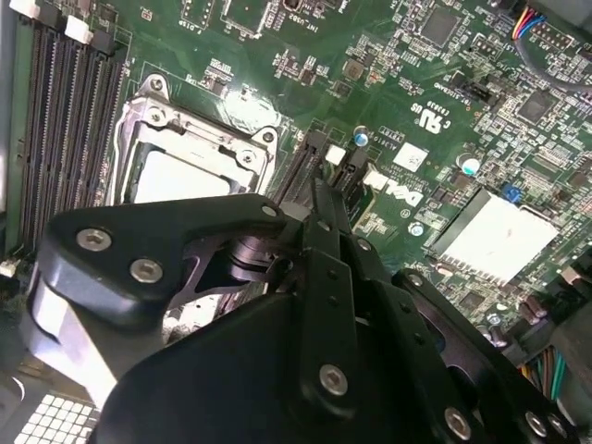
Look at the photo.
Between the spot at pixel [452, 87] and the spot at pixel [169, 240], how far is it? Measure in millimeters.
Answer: 140mm
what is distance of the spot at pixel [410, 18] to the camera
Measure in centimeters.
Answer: 14.8cm
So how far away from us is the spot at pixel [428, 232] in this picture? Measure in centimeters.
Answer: 20.1cm
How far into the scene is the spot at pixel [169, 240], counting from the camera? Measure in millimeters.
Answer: 84mm
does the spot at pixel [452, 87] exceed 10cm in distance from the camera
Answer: Yes
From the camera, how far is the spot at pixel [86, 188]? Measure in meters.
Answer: 0.195m
